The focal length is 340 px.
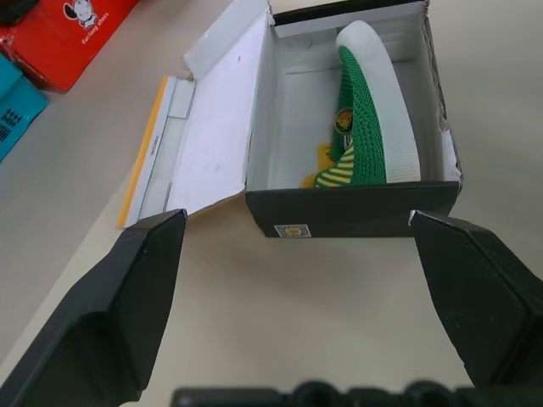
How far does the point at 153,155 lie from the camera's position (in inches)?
12.18

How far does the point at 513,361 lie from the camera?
6.3 centimetres

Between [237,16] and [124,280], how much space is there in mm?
285

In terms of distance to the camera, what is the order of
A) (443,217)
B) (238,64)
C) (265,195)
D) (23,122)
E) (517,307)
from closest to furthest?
(517,307)
(443,217)
(265,195)
(238,64)
(23,122)

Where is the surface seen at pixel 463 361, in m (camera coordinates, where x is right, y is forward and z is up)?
(0.044, 0.075, -0.036)

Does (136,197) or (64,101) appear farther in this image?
(64,101)

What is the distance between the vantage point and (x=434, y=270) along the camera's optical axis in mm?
89

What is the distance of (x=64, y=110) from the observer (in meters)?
0.392

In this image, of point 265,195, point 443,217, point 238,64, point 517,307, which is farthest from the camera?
point 238,64

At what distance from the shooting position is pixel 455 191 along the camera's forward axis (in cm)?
18.0

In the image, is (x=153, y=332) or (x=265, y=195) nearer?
(x=153, y=332)

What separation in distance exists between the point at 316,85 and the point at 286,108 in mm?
35

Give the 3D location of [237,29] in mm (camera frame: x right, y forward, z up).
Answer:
(-29, 292, 155)

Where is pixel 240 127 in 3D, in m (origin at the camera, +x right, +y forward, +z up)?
(-0.022, 0.243, 0.056)

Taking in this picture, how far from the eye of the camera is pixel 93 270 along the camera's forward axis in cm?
6.7

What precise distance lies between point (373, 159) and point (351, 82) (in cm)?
6.4

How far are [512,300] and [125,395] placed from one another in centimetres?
7.8

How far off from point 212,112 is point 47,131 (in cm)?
23.1

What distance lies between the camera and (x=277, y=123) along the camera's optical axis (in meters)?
0.294

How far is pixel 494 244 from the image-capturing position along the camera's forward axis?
72 mm

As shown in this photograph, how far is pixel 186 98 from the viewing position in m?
0.332

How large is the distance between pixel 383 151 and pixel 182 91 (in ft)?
0.721
